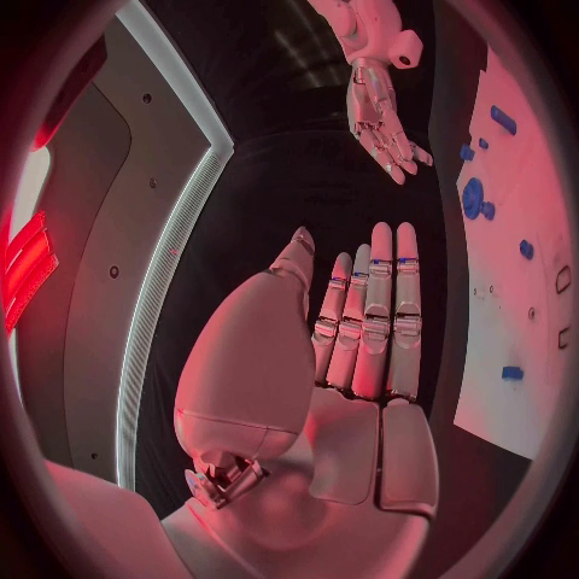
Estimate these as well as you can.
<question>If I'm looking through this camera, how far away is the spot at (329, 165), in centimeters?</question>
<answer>73.7 centimeters</answer>
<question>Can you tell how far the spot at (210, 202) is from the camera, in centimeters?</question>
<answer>111.5 centimeters</answer>
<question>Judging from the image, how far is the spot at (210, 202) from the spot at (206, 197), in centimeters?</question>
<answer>10.6 centimeters</answer>
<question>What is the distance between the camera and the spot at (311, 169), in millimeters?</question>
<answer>777 millimeters</answer>
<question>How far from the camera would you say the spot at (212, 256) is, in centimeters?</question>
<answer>90.2 centimeters</answer>
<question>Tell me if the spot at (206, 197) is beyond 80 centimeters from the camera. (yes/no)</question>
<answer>Yes</answer>
